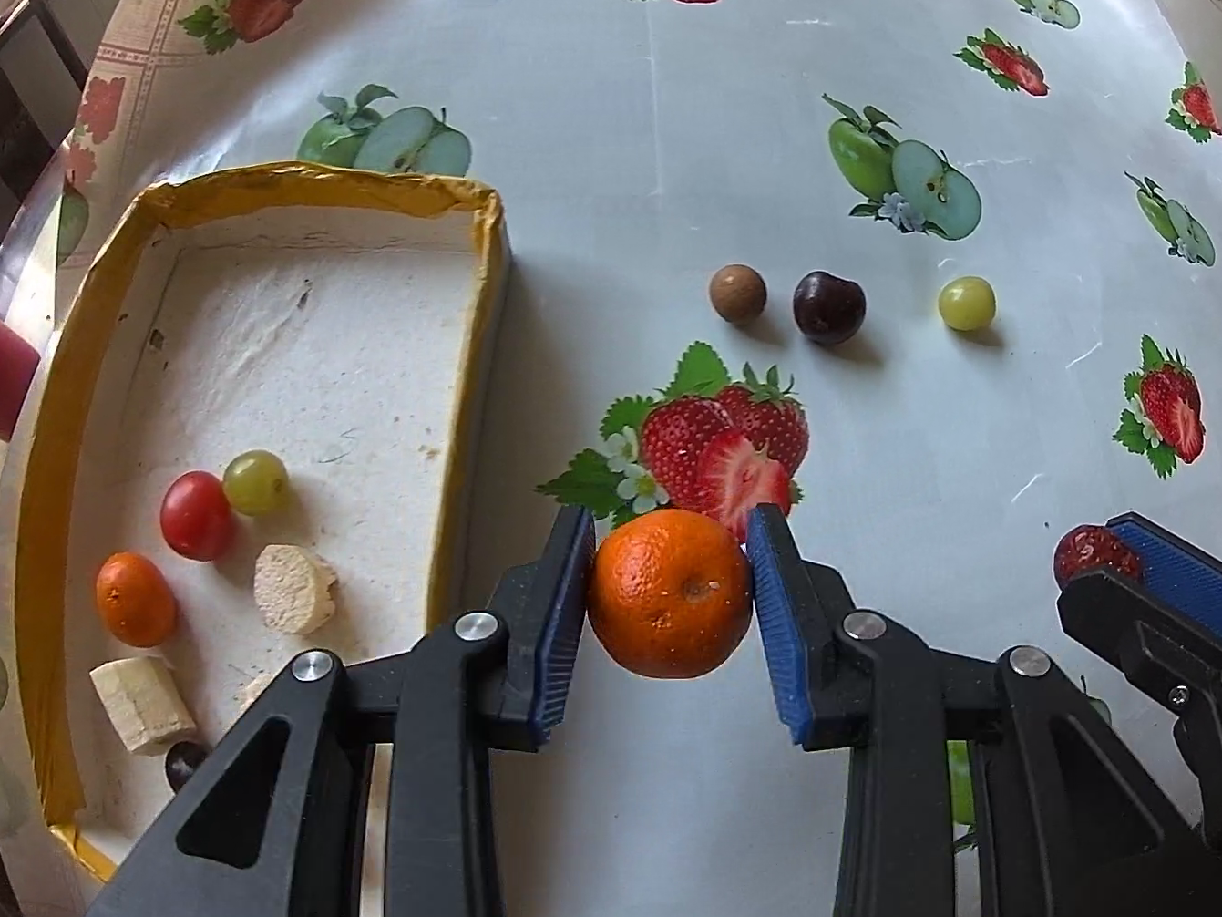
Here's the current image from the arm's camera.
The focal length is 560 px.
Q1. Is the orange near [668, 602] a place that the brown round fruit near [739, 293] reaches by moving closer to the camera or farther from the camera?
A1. Closer

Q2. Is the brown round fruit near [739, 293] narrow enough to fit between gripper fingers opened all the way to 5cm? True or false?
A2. True

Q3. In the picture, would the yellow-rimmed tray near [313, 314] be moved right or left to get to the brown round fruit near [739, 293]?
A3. Right

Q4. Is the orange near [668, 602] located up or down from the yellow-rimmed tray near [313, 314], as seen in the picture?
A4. Down

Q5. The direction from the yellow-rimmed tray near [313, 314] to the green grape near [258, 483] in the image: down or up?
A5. Down

